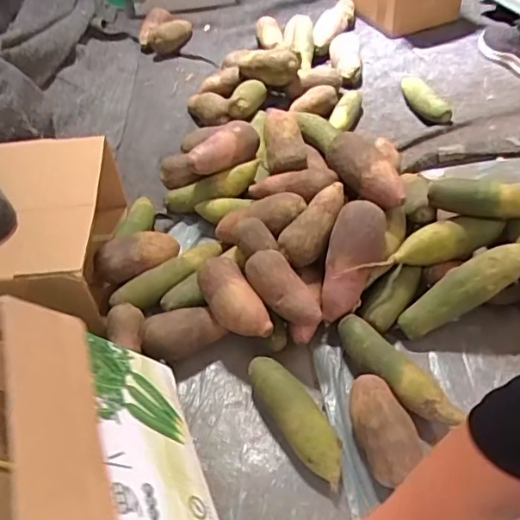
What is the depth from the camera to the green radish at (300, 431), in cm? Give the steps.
Opposite edges: (254, 358), (340, 482)
Actual size parallel to the image plane ≈ 20.3 cm
Size in the image = √((340 − 254)² + (482 − 358)²) = 151 px
Focal length ≈ 540 px
Distance = focal length × actual size ÷ size in the image = 540 × 20.3 ÷ 151 = 72.6 cm
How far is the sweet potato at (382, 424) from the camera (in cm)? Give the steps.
Opposite edges: (358, 376), (405, 477)
Actual size parallel to the image plane ≈ 14.2 cm
Size in the image = √((405 − 358)² + (477 − 376)²) = 111 px
Distance = focal length × actual size ÷ size in the image = 540 × 14.2 ÷ 111 = 69.1 cm
